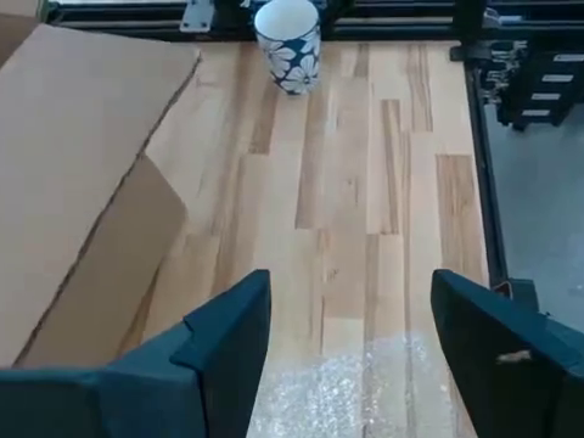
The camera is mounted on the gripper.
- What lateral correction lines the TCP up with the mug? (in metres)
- 0.040 metres left.
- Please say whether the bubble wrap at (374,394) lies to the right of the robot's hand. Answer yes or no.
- Yes.
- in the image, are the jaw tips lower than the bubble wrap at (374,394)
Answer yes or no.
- No.
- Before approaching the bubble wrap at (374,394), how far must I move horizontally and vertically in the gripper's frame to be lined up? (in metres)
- 0.045 metres right / 0.245 metres down.
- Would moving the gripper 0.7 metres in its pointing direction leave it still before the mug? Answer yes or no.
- No.
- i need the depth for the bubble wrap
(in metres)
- About 0.399 metres.
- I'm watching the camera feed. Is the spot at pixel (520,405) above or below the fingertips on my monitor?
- Below.
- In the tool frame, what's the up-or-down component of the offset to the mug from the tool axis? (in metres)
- 0.100 metres up.
